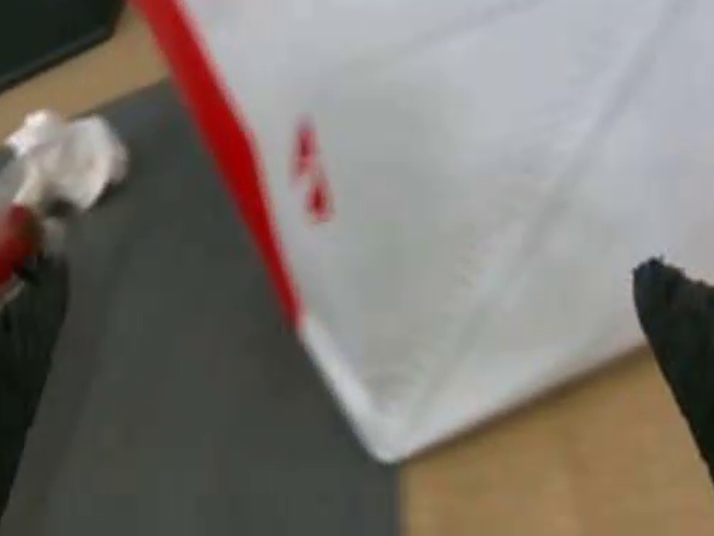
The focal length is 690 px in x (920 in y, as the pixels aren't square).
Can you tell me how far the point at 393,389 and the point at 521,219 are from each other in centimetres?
5.5

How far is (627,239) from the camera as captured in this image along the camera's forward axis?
0.196 m

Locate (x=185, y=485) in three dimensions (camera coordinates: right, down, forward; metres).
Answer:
(-0.062, 0.059, 0.243)

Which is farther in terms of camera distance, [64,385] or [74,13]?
[74,13]

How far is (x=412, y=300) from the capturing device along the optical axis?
20.6cm

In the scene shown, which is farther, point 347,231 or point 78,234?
point 78,234

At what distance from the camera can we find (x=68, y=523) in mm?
251

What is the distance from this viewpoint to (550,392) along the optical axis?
223mm

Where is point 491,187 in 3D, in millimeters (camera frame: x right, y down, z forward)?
(36, -16, 192)

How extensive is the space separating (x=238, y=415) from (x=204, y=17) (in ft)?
0.385

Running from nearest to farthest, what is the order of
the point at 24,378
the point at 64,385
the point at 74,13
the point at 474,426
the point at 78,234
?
the point at 24,378
the point at 474,426
the point at 64,385
the point at 78,234
the point at 74,13

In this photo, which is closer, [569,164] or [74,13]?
[569,164]

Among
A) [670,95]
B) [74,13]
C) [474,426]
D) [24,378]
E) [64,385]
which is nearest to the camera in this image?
[24,378]

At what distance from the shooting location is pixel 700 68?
0.595ft

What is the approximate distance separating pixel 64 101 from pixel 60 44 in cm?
7.3

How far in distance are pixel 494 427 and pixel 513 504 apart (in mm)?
23

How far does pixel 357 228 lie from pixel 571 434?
79 mm

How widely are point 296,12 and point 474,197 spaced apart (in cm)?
6.1

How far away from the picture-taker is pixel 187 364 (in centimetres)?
28.8

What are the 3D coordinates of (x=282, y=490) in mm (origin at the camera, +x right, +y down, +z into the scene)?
(-25, 56, 229)

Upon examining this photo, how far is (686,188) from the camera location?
0.631ft

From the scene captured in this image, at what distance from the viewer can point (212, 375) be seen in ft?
0.912

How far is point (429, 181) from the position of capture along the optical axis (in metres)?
0.194
